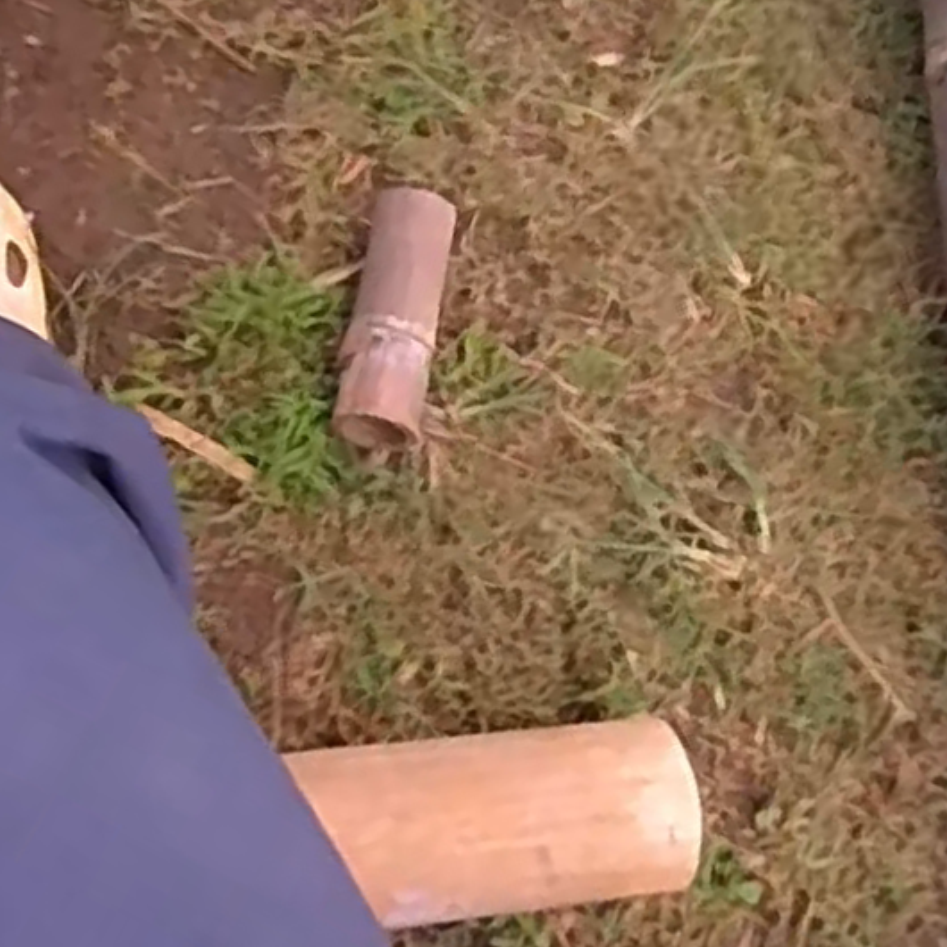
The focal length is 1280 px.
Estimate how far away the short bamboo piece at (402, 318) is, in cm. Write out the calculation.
Endpoints: (415, 188), (370, 450)
Actual size ≈ 16.8 cm
Apparent size = √((415 − 370)² + (450 − 188)²) = 266 px
Depth = focal length × actual size / apparent size = 1280 × 16.8 / 266 = 80.8 cm
